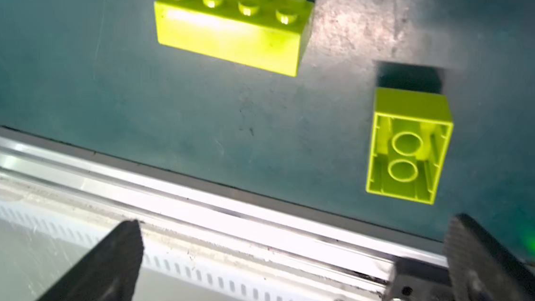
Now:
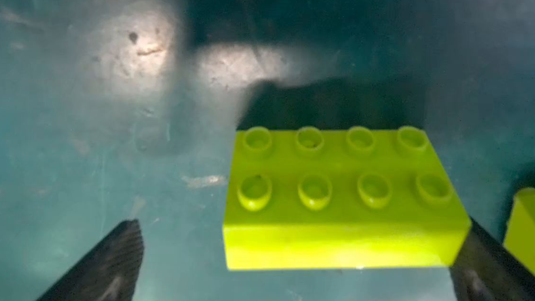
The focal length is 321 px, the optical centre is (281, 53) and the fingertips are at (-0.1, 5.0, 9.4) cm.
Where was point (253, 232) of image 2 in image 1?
[170, 10]
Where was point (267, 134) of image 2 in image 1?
out of view
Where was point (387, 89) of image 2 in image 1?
out of view
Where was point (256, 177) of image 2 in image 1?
out of view
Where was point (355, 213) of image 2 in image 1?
[227, 13]
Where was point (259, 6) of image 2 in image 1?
out of view
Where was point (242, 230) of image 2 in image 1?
[164, 7]
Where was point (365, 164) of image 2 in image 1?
out of view
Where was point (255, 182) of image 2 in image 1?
out of view
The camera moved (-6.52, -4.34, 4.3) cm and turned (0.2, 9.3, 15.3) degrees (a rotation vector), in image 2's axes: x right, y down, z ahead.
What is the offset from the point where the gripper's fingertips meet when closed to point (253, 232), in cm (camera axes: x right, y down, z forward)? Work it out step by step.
Match in image 1: (170, 10)
Lens distortion: small, but non-square pixels can throw off triangulation
Depth ~ 8.2 cm
Right of the camera ~ -0.7 cm
Down from the camera ~ 4.3 cm
Offset = (right, down, depth) - fingertips = (-0.7, 4.3, 8.2) - (-0.1, 5.0, 9.4) = (-0.6, -0.7, -1.2) cm
Between the fingers? maybe
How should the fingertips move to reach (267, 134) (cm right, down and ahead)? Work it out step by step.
Match in image 1: out of view, so can't triangulate
Depth ~ 9.8 cm
Right of the camera ~ -0.4 cm
Down from the camera ~ 2.3 cm
Offset = (right, down, depth) - fingertips = (-0.4, 2.3, 9.8) - (-0.1, 5.0, 9.4) = (-0.3, -2.7, 0.4) cm
Between the fingers? no
